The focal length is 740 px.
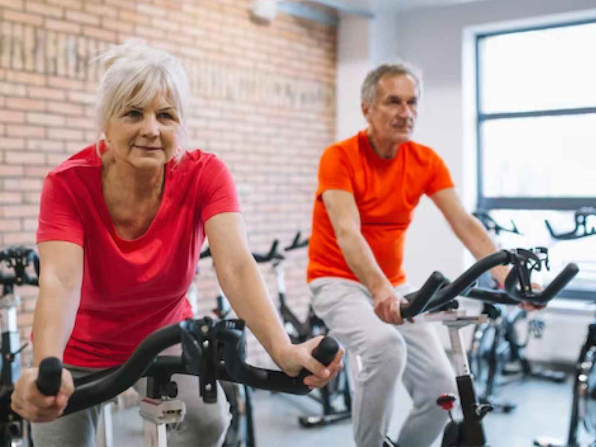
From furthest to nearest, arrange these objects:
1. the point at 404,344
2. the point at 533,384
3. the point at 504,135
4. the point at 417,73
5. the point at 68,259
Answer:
the point at 504,135 > the point at 533,384 > the point at 417,73 > the point at 404,344 > the point at 68,259

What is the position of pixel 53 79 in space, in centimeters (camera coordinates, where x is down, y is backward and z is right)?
(-84, -432, -143)

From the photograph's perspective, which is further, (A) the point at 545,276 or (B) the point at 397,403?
(A) the point at 545,276

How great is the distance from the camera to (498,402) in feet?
15.4

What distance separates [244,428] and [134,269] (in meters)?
2.37

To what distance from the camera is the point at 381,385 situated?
7.99ft

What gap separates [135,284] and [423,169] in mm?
1460

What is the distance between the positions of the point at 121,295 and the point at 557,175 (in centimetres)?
501

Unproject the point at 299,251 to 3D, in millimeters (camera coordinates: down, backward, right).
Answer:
(239, -6231, 17)

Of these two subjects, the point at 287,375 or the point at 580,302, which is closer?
the point at 287,375

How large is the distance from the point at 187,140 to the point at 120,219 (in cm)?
26

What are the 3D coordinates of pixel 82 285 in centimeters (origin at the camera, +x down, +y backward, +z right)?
(15, -181, -53)

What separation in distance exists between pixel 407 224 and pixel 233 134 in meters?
2.83

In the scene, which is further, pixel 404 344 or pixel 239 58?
pixel 239 58

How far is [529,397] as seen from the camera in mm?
4963

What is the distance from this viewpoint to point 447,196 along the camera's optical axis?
289cm

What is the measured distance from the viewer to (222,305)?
12.9ft

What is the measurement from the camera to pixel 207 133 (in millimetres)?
5295

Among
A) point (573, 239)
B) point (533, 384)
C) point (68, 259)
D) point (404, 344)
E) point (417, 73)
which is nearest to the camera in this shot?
point (68, 259)

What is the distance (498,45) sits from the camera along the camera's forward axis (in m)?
6.38

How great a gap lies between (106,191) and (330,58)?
196 inches

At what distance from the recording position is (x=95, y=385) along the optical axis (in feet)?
4.13

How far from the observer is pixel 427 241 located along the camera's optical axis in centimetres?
644
